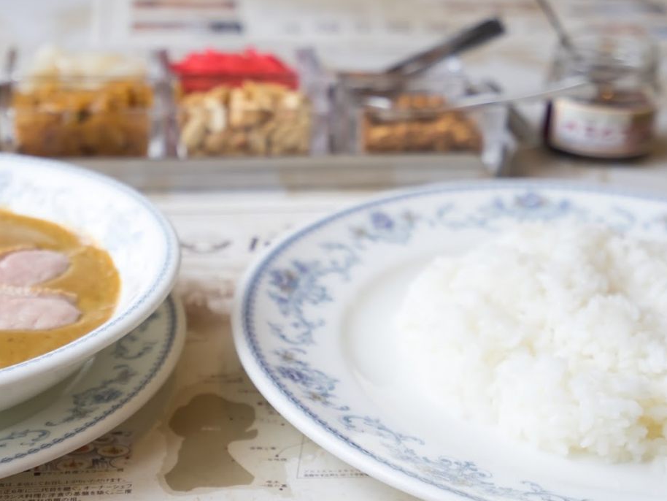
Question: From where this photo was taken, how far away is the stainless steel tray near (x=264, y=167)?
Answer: 73.2 centimetres.

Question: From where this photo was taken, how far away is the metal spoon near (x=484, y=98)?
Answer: 74.2 centimetres.

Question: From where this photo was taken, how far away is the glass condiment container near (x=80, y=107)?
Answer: 72.4 centimetres.

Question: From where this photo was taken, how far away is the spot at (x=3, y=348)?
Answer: 54.0 centimetres.

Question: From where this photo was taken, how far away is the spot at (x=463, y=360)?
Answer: 54.5 centimetres.

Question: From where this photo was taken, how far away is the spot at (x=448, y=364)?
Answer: 55.1 centimetres.

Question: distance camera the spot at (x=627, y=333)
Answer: 54.3 centimetres.

